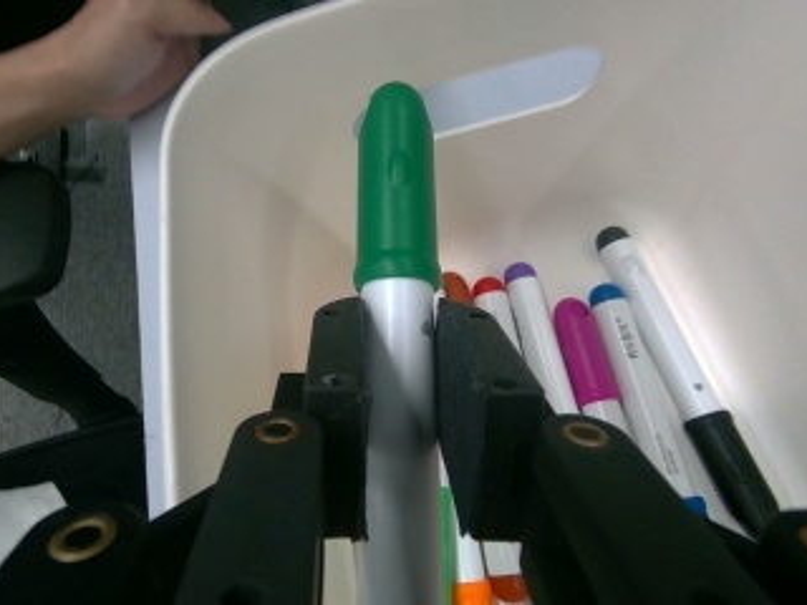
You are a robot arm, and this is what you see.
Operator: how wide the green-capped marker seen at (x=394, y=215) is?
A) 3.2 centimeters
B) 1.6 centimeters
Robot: B
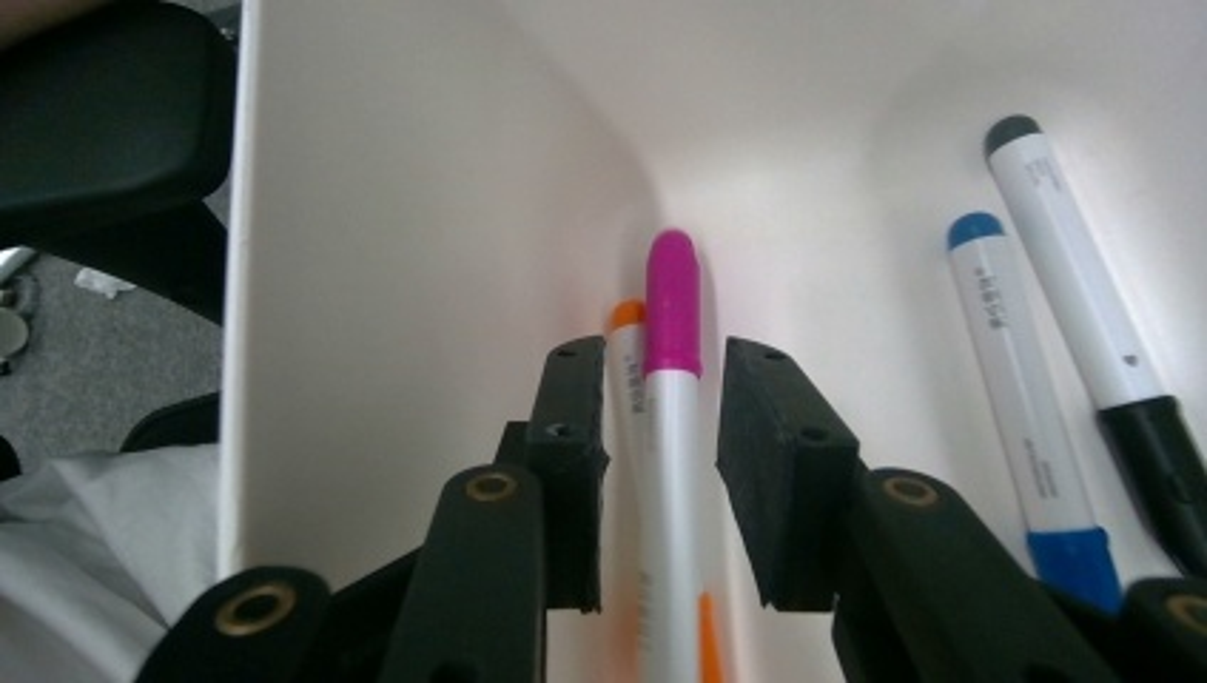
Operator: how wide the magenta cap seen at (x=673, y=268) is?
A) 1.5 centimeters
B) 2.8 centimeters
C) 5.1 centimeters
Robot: A
